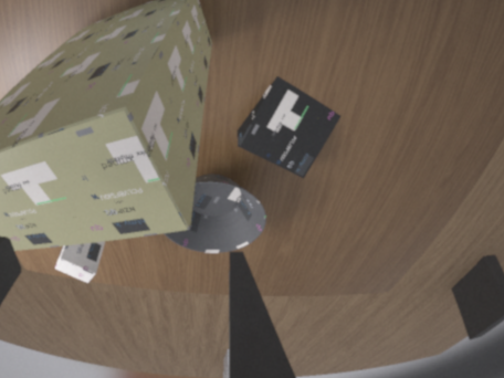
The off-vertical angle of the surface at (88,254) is 0°.
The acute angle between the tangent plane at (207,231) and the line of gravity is 33°.
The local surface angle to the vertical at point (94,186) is 90°.
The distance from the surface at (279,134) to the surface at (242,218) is 14.9 cm.
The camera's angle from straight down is 45°.
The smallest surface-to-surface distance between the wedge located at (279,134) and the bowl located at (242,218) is 4.3 cm.
